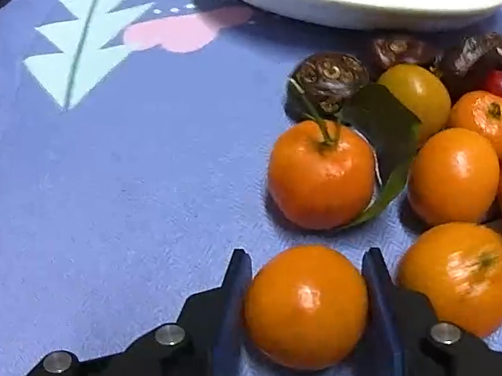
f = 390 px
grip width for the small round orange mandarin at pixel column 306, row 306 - 35 mm
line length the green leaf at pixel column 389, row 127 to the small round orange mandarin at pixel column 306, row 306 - 71 mm
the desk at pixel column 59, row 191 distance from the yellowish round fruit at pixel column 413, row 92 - 163 mm
